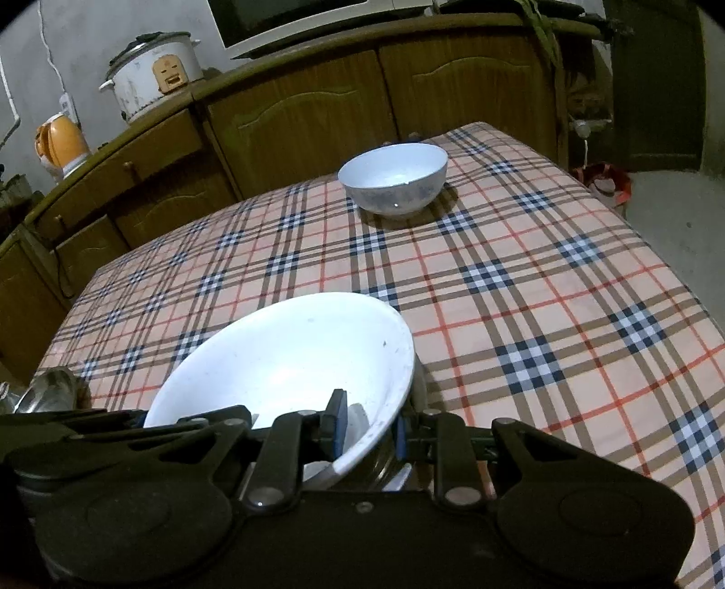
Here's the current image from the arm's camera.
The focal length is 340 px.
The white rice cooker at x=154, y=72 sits 575 mm from the camera.
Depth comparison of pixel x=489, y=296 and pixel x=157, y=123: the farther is pixel x=157, y=123.
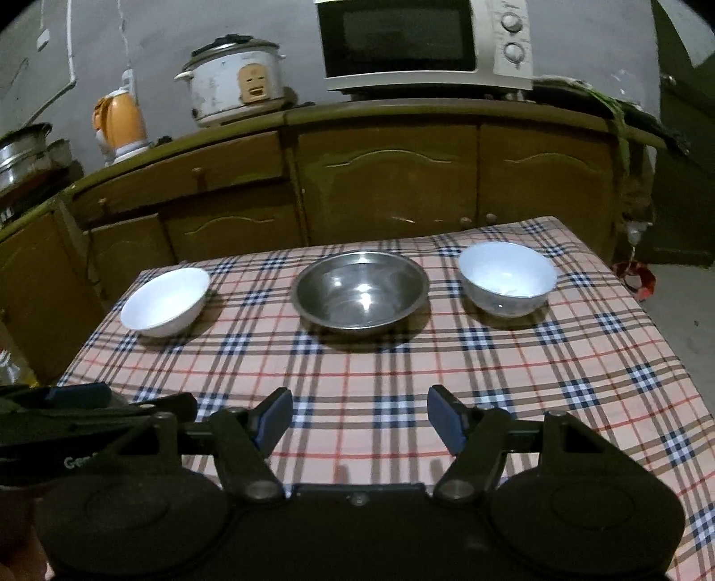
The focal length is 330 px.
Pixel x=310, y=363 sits 376 mm from the camera.
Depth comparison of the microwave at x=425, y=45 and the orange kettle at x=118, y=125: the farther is the orange kettle.
